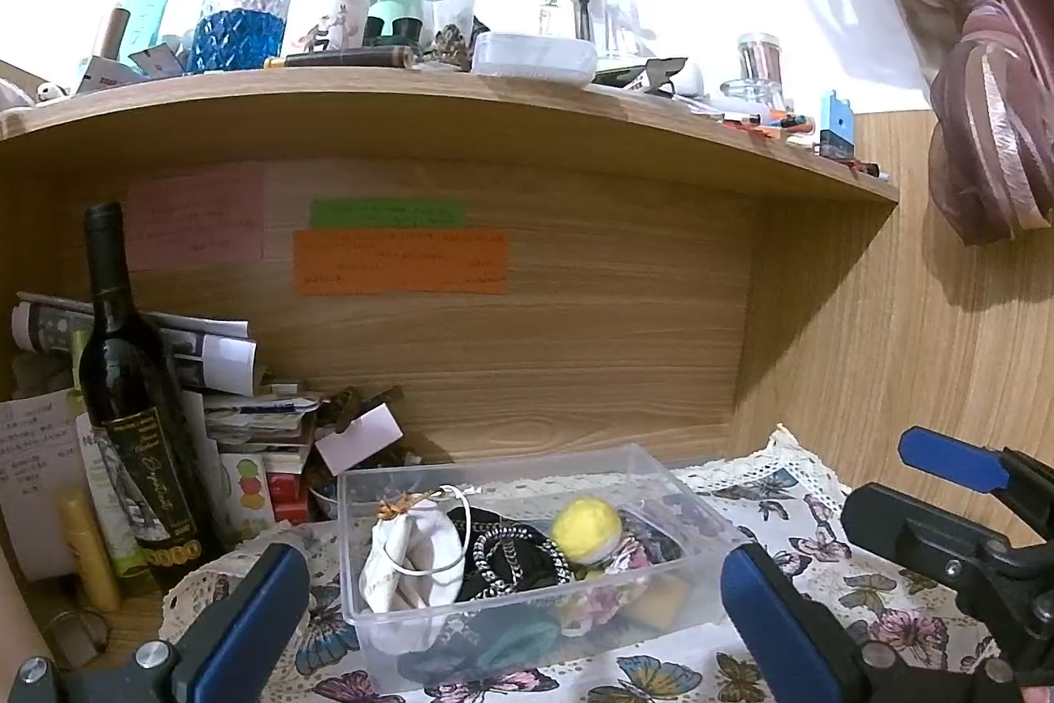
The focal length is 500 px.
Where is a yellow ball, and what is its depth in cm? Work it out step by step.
Location: (586, 532)
Edge pixels: (564, 554), (612, 506)
Apparent size = sqrt((612 - 564)**2 + (554 - 506)**2) = 68 px
Real size ~ 4.4 cm
Depth = focal length * real size / apparent size = 500 * 4.4 / 68 = 32.4 cm
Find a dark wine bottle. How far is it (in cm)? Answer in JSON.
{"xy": [125, 367], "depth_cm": 23.8}
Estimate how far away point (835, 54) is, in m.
0.39
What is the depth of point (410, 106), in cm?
24.1
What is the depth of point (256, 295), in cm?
41.3
